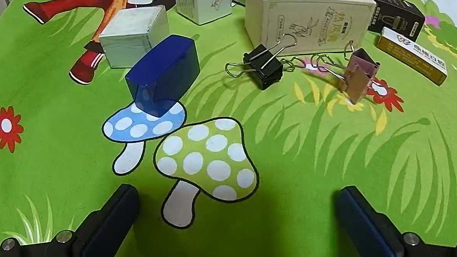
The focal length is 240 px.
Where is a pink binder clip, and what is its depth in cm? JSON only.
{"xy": [359, 75], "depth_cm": 13.8}
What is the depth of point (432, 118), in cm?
14.3
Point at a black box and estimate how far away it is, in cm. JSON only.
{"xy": [396, 14], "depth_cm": 19.1}
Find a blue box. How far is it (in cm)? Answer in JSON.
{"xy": [165, 79], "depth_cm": 13.3}
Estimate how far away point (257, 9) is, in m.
0.153
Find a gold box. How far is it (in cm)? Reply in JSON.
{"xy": [413, 54], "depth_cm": 17.1}
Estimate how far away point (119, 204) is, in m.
0.087
